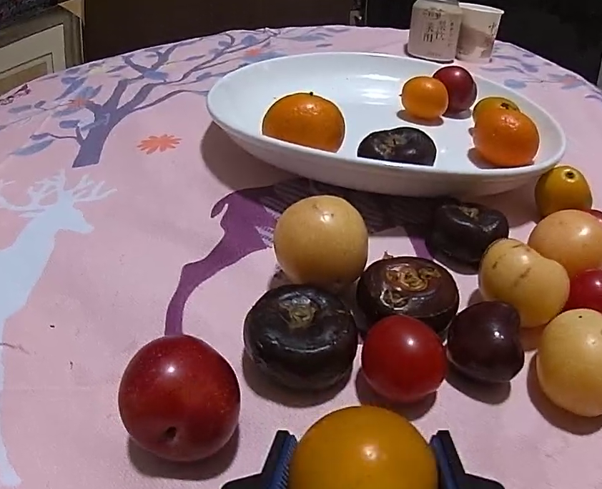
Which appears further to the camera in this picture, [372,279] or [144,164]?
[144,164]

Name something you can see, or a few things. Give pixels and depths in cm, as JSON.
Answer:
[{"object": "pink deer tablecloth", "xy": [10, 408], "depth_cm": 14.1}, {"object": "red tomato", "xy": [403, 358], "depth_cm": 13.4}, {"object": "can", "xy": [435, 28], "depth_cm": 50.6}, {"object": "orange-yellow fruit", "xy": [363, 488], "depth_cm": 8.4}]

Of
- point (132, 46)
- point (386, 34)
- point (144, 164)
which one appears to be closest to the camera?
point (144, 164)

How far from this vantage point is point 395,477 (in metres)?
0.085

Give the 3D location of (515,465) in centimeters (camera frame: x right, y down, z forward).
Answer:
(7.3, 7.3, 12.2)

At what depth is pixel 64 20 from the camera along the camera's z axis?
1.070m

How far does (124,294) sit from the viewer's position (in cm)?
19.3

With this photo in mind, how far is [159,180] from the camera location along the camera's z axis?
27.6 centimetres

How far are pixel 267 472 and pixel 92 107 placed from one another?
1.421 feet

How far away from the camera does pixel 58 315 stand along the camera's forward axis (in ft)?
0.597

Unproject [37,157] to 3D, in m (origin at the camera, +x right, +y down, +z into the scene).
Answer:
(-0.228, -0.086, 0.328)

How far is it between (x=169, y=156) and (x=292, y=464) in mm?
253

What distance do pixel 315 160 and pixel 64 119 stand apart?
0.324 metres

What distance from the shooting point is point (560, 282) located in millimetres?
157

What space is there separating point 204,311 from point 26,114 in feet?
1.422

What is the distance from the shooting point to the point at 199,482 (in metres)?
0.123

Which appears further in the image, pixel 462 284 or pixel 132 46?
pixel 132 46

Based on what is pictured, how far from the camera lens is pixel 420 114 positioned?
1.062 feet
